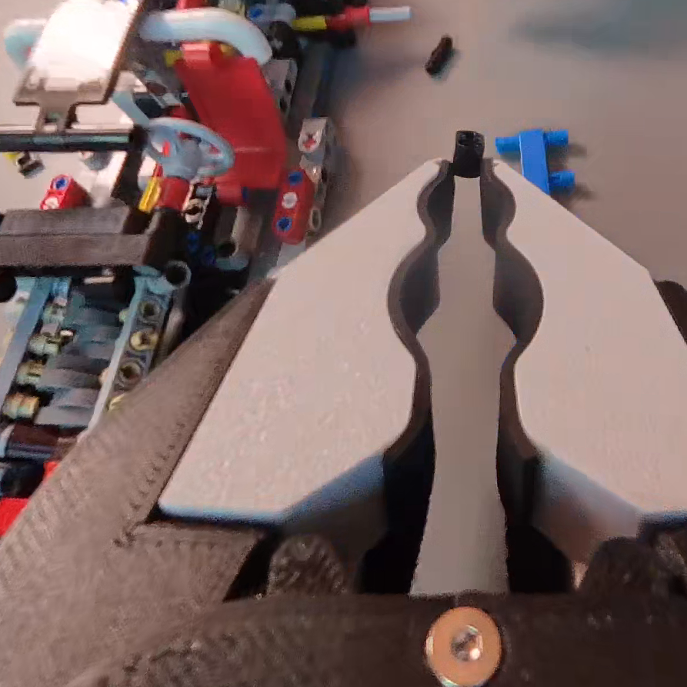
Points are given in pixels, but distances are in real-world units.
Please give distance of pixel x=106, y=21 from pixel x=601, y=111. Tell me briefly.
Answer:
It's about 14.7 cm.
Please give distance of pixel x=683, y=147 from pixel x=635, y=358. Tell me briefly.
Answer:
It's about 13.1 cm.
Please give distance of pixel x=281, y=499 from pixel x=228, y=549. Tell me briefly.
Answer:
It's about 0.7 cm.
